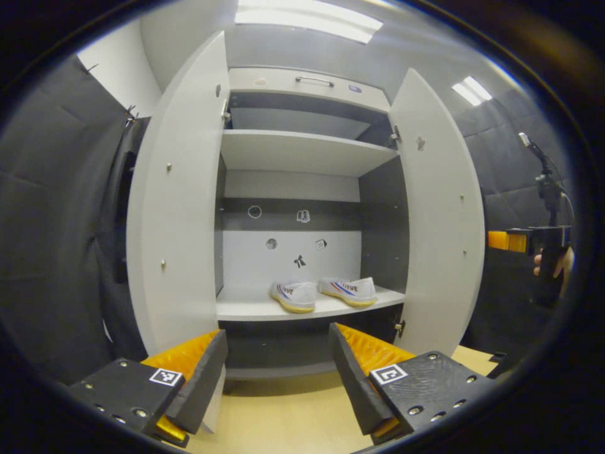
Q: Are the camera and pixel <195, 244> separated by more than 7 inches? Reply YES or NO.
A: YES
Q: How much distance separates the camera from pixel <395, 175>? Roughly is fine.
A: approximately 23 inches
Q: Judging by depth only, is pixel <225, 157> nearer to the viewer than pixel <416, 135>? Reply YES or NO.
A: NO
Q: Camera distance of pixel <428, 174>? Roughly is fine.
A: approximately 17 inches
